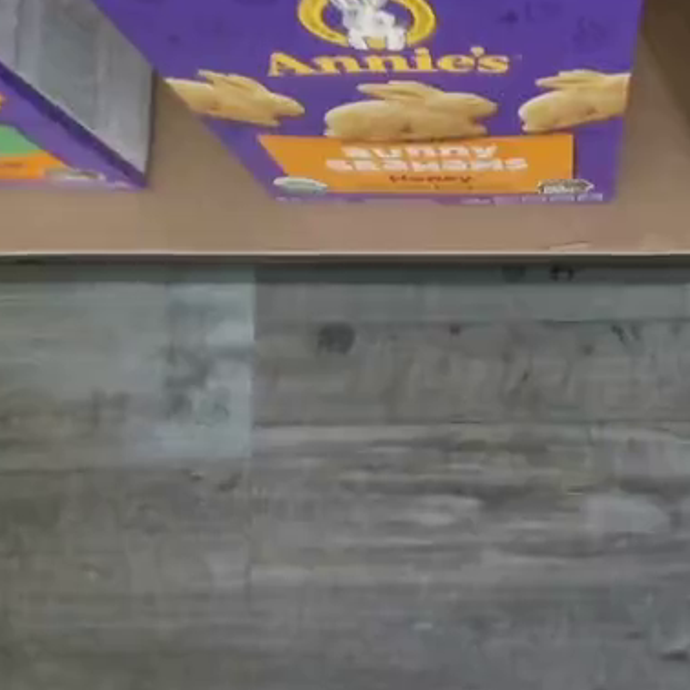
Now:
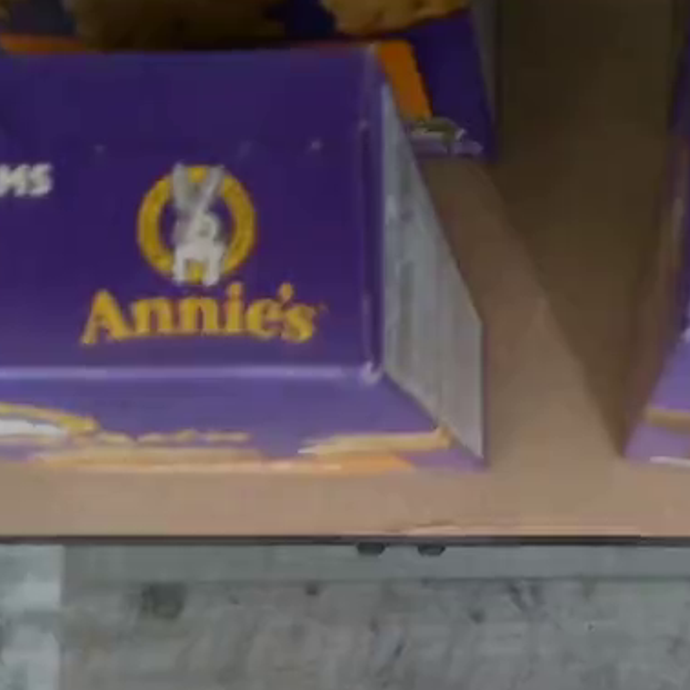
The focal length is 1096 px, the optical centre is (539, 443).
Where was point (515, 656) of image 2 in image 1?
[619, 381]
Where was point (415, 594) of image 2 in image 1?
[538, 333]
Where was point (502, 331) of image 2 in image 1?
hidden
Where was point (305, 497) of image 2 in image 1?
[469, 223]
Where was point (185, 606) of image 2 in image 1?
[354, 343]
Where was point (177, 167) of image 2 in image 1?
out of view
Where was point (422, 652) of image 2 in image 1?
[544, 378]
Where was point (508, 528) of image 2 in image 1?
[628, 246]
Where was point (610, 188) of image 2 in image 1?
out of view
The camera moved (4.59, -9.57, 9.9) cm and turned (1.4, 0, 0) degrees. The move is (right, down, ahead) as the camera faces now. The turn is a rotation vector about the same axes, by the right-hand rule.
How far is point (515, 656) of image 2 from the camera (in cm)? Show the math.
Same point in image 1: (619, 381)
Lens distortion: small
Corrected for the turn = (619, 381) rotated by (-1.4, 0, 0) degrees = (619, 408)
Disparity in y = 408 - 656 = -248 px
Pixels from centre = 408 - 443 = -35 px
Depth = (focal length * move down - pixels from centre * move ahead) / disparity = (1096 * (-9.57) - (-35) * 9.9) / (-248) = (-10488.72 - (-346.5)) / (-248) = -10142.22 / (-248) = 40.9 cm
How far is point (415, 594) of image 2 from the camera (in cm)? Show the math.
Same point in image 1: (538, 333)
Lens distortion: small
Corrected for the turn = (538, 333) rotated by (-1.4, 0, 0) degrees = (538, 360)
Disparity in y = 360 - 594 = -234 px
Pixels from centre = 360 - 443 = -83 px
Depth = (focal length * move down - pixels from centre * move ahead) / disparity = (1096 * (-9.57) - (-83) * 9.9) / (-234) = (-10488.72 - (-821.7)) / (-234) = -9667.02 / (-234) = 41.3 cm
